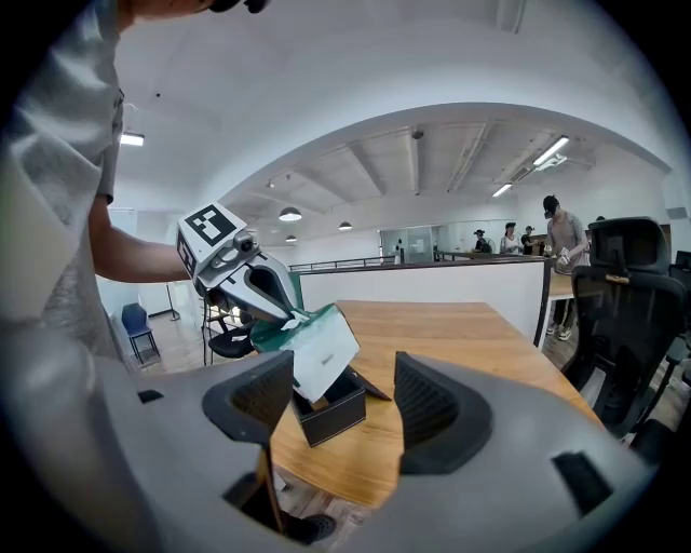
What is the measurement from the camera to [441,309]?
84.2cm

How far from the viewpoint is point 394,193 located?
238.95 inches

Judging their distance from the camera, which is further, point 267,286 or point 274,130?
point 274,130

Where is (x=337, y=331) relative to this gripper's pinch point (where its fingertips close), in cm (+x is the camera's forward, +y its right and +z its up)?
(6.5, -0.4, -1.0)

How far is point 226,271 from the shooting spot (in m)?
0.18

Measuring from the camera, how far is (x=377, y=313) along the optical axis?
2.977ft

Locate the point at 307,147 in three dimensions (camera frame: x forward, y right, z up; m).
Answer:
(1.345, -0.391, 1.227)

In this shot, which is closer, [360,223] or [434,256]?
[434,256]

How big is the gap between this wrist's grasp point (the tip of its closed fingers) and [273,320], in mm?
118

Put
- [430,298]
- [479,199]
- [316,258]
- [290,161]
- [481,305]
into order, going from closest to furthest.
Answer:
[481,305]
[430,298]
[290,161]
[479,199]
[316,258]

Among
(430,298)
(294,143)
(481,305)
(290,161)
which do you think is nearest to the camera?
(481,305)

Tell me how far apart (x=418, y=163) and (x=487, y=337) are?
206.06 inches

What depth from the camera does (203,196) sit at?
89.45 inches

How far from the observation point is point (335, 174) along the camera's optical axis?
4.54 m

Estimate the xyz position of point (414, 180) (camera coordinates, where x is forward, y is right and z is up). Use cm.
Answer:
(496.6, 230.3, 316.5)

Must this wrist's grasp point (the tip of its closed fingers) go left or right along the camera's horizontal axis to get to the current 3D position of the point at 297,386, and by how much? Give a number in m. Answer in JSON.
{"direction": "left", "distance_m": 0.040}

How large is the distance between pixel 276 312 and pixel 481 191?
302.27 inches

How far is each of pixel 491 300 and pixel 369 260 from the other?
6.14 metres

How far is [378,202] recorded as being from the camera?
6.34 meters

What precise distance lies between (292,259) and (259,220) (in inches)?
98.14

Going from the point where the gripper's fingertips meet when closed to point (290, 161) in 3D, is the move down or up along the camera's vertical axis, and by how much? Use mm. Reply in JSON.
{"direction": "up", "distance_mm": 1272}

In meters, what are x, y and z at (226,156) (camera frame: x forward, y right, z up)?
(1.882, -1.897, 1.833)

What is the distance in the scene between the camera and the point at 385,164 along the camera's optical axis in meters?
4.28

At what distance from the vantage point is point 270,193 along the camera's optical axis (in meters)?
4.60

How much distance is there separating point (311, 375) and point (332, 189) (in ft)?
19.82

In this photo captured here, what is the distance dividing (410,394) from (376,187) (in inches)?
249.86

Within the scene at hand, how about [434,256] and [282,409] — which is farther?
[434,256]
